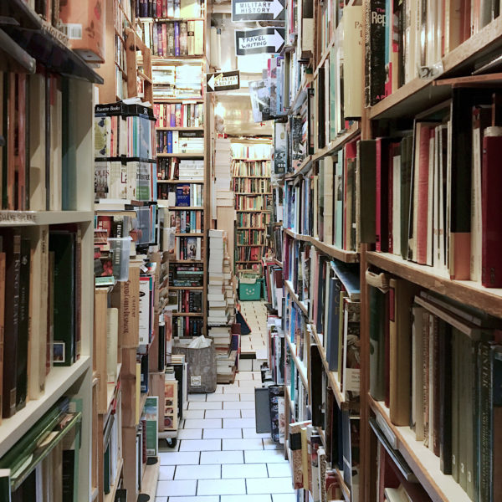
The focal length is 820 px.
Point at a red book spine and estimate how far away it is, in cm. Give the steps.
Position in the image: (422, 194)
Endpoints: (422, 264), (424, 125)
Span in pixels = √((424 − 422)² + (264 − 125)²) = 139 px
Real span ≈ 23.6 cm
Depth = focal length × real span ÷ span in pixels = 820 × 23.6 ÷ 139 = 139.2 cm
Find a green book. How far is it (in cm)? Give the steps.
Position in the image: (64, 296)
Endpoints: (64, 231), (64, 365)
Span in pixels = 365 − 231 = 134 px
Real span ≈ 25.2 cm
Depth = focal length × real span ÷ span in pixels = 820 × 25.2 ÷ 134 = 154.2 cm
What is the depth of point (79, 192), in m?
1.608
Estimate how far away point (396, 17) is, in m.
1.494
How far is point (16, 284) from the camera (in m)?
1.349
